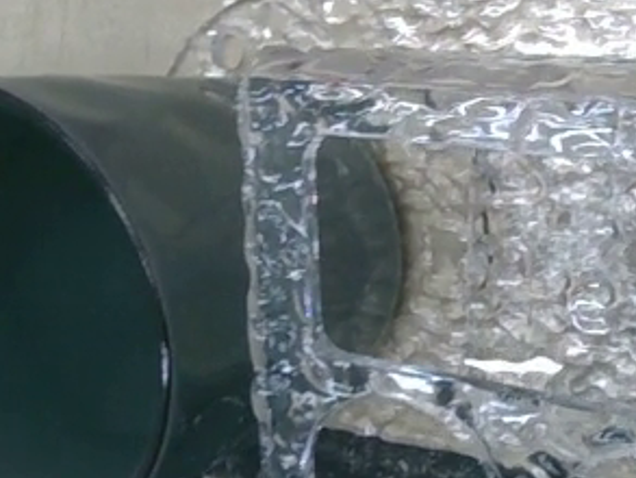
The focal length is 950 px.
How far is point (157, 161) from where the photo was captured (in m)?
0.18

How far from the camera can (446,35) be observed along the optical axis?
0.23 metres

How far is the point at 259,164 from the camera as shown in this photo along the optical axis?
154 mm

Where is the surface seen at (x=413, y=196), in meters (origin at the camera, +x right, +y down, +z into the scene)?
(0.024, -0.011, 0.238)

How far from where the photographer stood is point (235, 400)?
0.19m

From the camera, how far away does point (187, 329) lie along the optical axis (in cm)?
17.0

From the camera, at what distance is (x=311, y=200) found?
15.1 cm

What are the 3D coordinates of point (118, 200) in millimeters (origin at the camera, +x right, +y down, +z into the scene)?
(-31, -6, 167)

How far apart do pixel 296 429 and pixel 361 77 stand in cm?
6.0

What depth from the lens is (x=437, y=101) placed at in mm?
133

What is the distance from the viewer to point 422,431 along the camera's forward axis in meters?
0.14

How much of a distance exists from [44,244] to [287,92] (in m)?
0.12

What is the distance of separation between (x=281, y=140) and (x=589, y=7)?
91 mm

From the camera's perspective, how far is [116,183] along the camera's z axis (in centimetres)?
16.9

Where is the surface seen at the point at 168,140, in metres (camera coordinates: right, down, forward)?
(-0.026, -0.018, 0.186)
